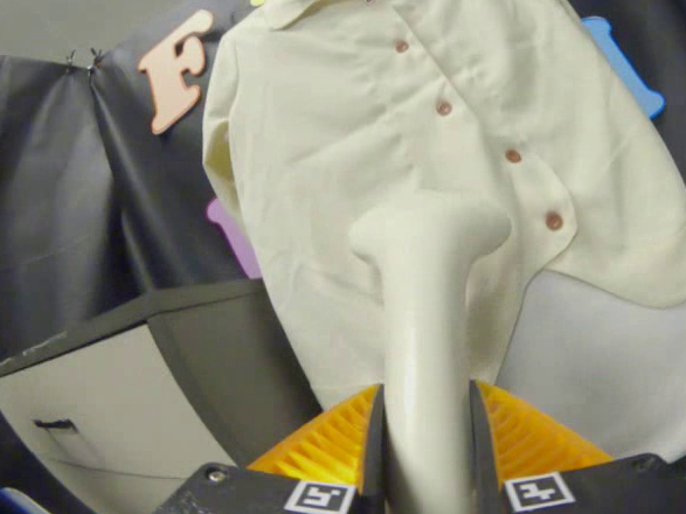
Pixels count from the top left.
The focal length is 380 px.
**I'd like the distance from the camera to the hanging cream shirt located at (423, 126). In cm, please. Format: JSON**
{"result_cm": 32.3}

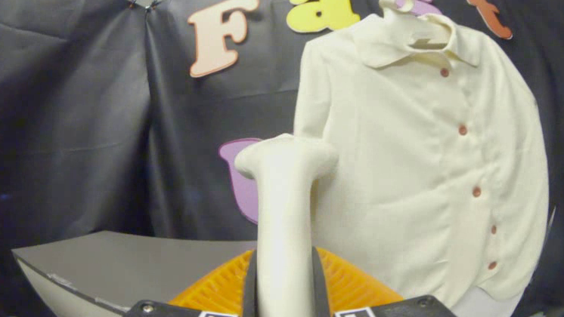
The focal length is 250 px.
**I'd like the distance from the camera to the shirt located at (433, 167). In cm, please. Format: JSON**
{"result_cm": 28.2}

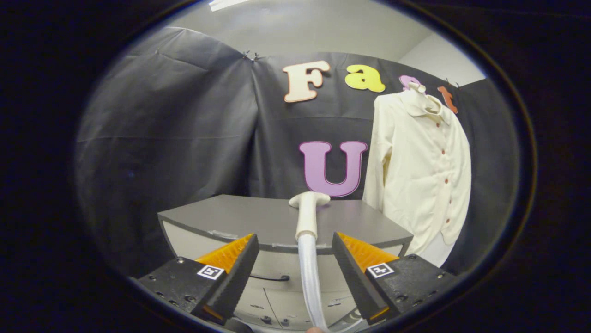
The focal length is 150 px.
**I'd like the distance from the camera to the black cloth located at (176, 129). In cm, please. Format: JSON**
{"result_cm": 37.3}

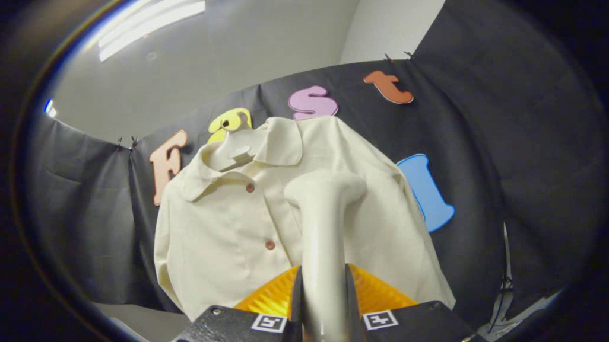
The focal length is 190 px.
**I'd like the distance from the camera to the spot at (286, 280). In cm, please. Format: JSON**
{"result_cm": 11.0}

